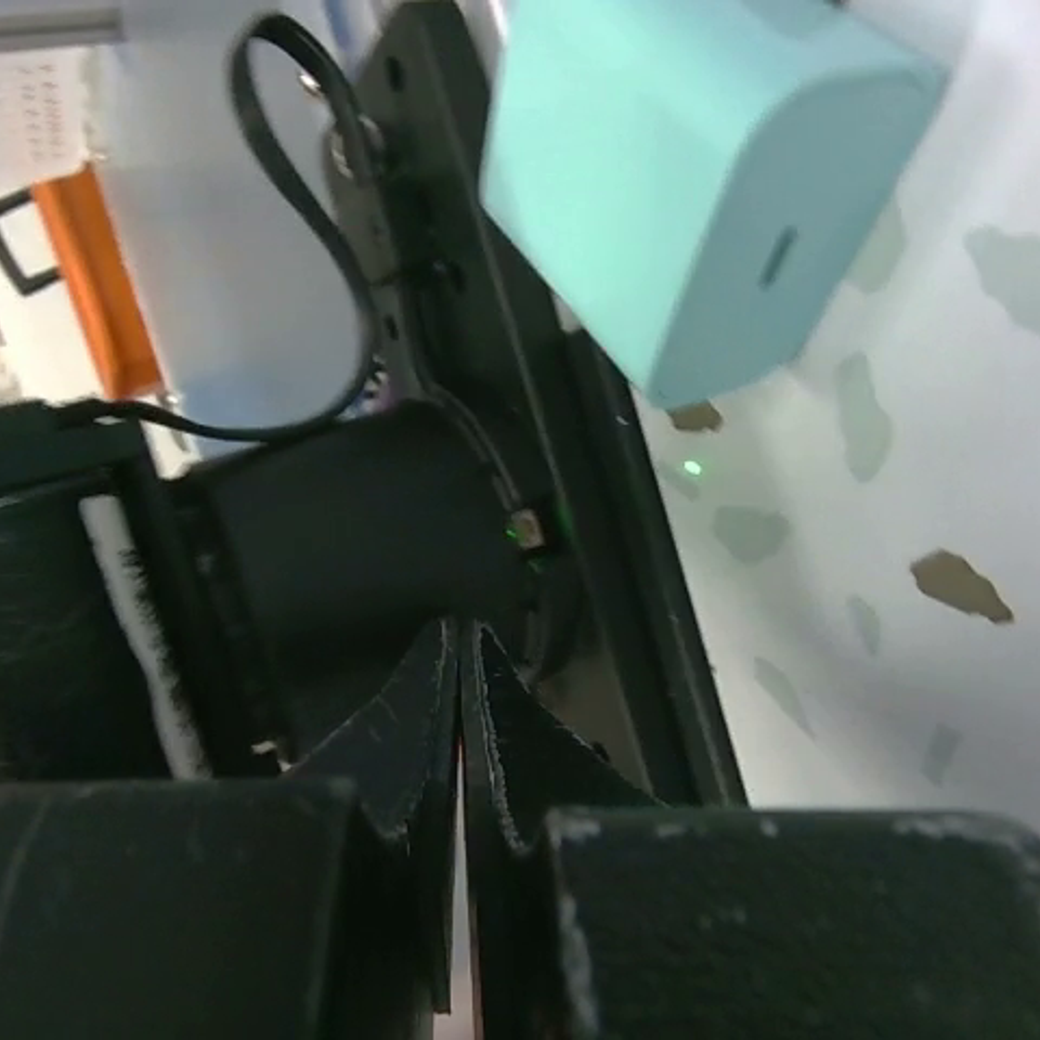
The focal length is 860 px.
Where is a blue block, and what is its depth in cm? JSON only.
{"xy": [698, 157], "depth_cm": 8.2}
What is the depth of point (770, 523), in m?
0.128
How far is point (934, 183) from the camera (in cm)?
8.9
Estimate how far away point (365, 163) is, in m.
0.165
